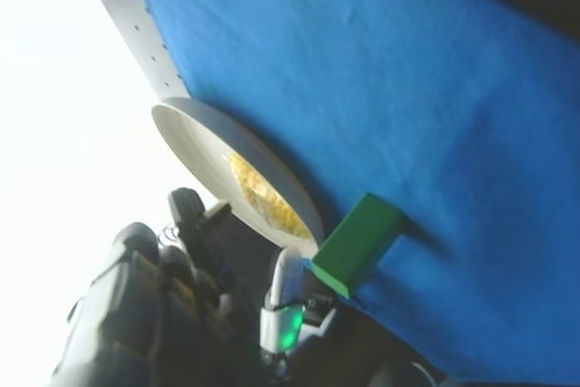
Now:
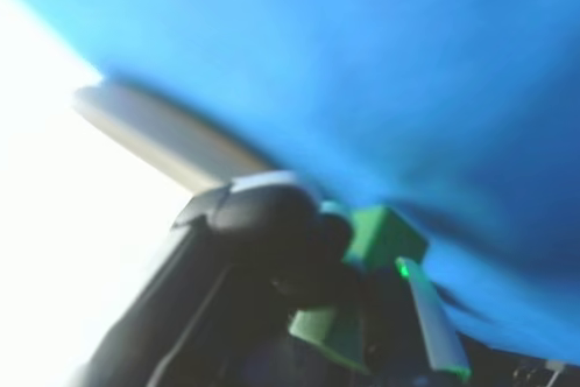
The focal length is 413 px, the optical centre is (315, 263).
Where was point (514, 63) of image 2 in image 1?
[461, 93]
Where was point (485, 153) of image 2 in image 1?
[450, 148]
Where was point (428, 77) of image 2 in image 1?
[424, 99]
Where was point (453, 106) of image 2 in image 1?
[435, 117]
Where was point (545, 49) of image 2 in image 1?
[473, 87]
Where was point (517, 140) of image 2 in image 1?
[465, 138]
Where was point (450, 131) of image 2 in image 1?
[433, 134]
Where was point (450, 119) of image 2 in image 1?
[433, 126]
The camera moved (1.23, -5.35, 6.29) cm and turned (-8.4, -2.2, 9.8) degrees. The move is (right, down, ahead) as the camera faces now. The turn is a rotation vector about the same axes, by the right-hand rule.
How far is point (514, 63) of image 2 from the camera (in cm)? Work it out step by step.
In image 1: (461, 93)
Lens distortion: too large to triangulate
Depth ~ 5.7 cm
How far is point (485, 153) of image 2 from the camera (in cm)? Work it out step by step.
In image 1: (450, 148)
Lens distortion: small
Without the rotation = (450, 148) rotated by (8.4, 2.2, -9.8) degrees = (448, 53)
Parallax in y = 53 - 153 = -100 px
Pixels from centre = 53 - 263 = -210 px
Depth = (focal length * move down - pixels from centre * move ahead) / parallax = (413 * (-5.35) - (-210) * 6.29) / (-100) = (-2209.55 - (-1320.9)) / (-100) = -888.65 / (-100) = 8.9 cm
